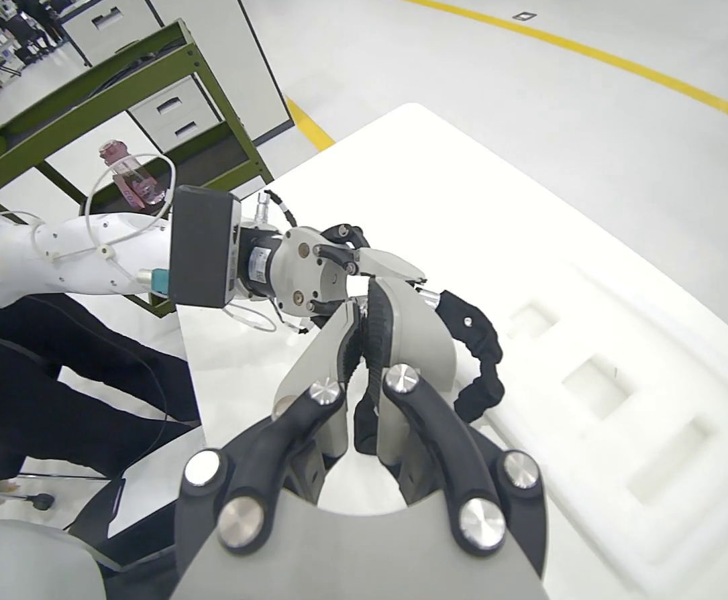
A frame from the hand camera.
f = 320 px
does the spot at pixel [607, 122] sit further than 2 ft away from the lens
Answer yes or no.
Yes
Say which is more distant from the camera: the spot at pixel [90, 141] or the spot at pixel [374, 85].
The spot at pixel [90, 141]
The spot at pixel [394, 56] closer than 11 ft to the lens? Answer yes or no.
Yes
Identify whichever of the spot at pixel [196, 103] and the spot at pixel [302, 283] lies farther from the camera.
The spot at pixel [196, 103]
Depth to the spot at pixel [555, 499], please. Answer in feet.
0.9 ft
